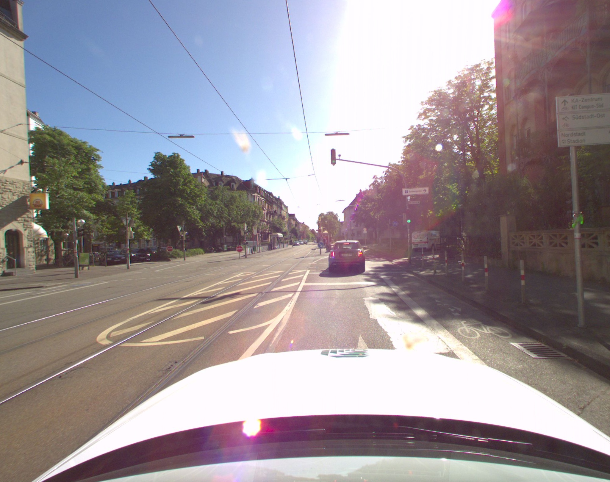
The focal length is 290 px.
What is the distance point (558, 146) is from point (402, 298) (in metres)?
4.56

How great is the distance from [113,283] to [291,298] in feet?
36.8

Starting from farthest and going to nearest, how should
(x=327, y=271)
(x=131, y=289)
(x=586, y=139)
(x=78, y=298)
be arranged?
1. (x=327, y=271)
2. (x=131, y=289)
3. (x=78, y=298)
4. (x=586, y=139)

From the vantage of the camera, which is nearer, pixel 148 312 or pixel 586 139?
pixel 586 139

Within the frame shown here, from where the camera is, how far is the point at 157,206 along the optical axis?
38771mm

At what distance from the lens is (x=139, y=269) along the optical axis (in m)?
22.7

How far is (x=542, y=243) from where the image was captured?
8461mm

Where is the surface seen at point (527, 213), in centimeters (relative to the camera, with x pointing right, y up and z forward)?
(886, 110, 1043)

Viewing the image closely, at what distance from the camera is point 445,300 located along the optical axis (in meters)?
6.67

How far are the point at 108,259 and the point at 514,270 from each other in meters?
33.4

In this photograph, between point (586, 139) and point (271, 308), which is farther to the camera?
point (271, 308)

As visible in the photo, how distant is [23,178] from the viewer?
2083cm

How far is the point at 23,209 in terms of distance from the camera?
20.6 m

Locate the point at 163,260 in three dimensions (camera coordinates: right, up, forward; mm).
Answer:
(-15456, -2129, 34447)

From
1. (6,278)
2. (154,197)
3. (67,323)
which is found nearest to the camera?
(67,323)

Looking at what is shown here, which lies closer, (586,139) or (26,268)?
(586,139)

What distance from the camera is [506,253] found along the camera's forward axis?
1028 centimetres

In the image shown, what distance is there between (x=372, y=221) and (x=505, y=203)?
55.2m

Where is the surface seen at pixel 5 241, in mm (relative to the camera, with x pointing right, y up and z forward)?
(-17599, -5, 19644)

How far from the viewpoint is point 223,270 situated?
659 inches

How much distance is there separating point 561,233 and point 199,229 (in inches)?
1895

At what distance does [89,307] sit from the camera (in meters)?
8.21

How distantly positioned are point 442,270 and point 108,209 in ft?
128
